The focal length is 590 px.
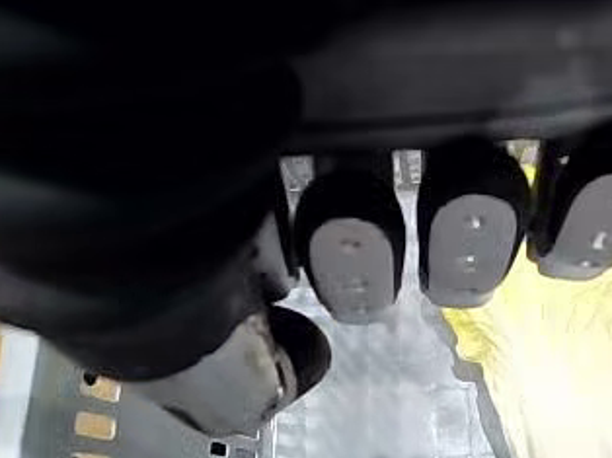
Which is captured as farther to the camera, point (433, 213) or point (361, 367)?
point (361, 367)

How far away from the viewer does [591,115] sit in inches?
2.75

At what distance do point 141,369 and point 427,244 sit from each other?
1.75 inches

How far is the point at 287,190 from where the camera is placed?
0.090 meters

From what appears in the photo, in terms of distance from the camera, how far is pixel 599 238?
0.281 feet

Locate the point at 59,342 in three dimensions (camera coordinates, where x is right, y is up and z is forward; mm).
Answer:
(-29, -13, 70)

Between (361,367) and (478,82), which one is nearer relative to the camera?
(478,82)

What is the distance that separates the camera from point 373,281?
0.304ft

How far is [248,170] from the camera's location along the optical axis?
6.3cm

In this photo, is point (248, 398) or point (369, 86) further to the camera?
point (248, 398)

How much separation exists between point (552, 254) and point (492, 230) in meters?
0.016

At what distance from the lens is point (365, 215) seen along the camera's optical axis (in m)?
0.080

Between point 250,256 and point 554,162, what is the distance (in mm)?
43

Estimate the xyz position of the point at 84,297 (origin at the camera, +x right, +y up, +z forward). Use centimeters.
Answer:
(-2.3, -0.7, 6.3)

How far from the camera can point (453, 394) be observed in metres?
0.312

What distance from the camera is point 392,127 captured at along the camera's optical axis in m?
0.073

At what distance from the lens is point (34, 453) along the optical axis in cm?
16.9

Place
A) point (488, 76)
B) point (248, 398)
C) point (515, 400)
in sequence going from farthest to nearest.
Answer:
point (515, 400), point (248, 398), point (488, 76)

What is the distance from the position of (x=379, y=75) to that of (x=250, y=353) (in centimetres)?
4.4

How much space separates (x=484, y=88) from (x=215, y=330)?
4.4 cm

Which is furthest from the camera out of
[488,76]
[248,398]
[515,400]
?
[515,400]

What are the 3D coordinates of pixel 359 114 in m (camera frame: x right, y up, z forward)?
(0.006, 0.013, 0.071)

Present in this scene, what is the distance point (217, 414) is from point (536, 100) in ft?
0.217
